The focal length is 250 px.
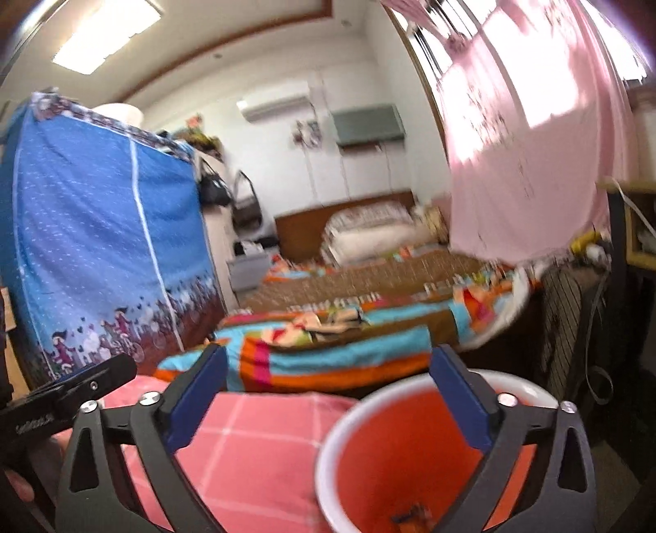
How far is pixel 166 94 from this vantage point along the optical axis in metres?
2.328

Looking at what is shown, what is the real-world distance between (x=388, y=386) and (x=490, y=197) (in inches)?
45.38

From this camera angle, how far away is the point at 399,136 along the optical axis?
2.245m

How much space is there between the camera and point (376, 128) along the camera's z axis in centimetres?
223.7

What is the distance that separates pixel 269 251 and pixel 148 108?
9.939 feet

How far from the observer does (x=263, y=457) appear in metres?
0.201

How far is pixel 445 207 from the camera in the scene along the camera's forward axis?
1803mm

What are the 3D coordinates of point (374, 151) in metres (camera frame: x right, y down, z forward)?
(0.511, -1.274, 2.379)

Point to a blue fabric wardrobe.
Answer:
[99, 254]

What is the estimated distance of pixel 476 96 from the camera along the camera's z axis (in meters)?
0.931

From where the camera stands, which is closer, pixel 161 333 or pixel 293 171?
pixel 161 333

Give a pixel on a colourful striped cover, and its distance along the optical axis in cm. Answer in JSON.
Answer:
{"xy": [369, 328], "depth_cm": 61.5}

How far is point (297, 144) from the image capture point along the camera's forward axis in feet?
7.904

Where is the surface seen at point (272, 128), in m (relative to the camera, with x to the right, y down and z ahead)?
(-0.577, -1.580, 2.388)

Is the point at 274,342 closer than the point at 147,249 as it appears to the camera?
Yes

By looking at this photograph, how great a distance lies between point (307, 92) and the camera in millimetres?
2141

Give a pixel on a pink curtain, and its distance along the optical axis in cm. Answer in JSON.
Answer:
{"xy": [525, 156], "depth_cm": 75.1}

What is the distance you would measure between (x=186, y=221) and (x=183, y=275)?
16.35 inches

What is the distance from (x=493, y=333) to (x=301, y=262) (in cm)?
203.2

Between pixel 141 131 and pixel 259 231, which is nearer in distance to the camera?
pixel 141 131
